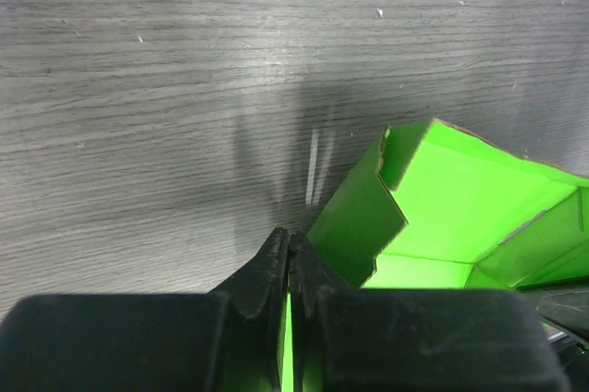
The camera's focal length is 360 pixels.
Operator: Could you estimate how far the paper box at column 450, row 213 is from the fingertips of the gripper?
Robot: 3.8 in
